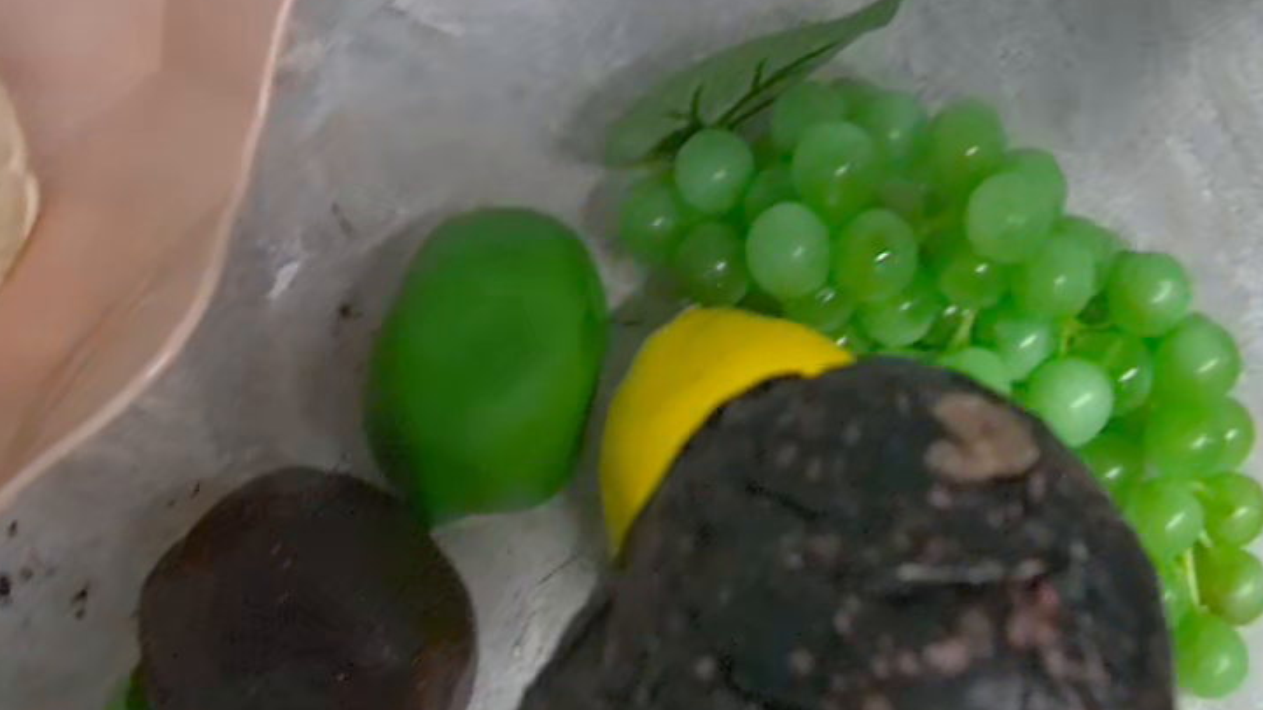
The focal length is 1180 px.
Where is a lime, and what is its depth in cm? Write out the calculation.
Pixel: (483, 361)
Edges: (450, 520), (522, 208)
Apparent size = sqrt((522 - 450)^2 + (520 - 208)^2) = 320 px
Actual size ≈ 6.3 cm
Depth = focal length * actual size / apparent size = 1180 * 6.3 / 320 = 23.2 cm
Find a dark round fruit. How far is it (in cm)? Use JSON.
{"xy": [305, 635], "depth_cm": 20.1}
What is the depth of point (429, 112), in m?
0.303
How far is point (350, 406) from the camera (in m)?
0.275
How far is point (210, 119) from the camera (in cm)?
24.4
